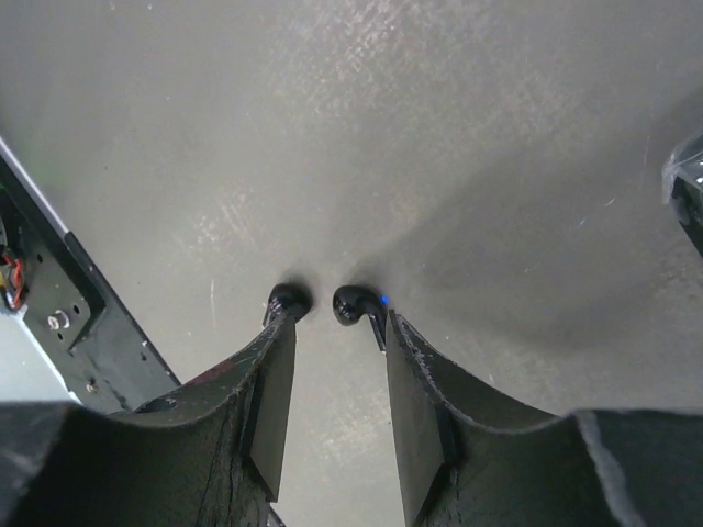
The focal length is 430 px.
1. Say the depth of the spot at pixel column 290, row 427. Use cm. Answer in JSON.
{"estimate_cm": 21.9}
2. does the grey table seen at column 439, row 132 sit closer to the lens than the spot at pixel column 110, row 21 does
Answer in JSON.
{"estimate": true}
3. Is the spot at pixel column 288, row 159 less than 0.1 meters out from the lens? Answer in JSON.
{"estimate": false}
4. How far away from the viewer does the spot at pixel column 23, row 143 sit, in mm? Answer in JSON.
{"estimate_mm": 252}
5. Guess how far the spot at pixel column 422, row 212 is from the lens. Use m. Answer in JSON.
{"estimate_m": 0.147}
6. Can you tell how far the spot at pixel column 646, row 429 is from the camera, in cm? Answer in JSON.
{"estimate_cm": 3.4}
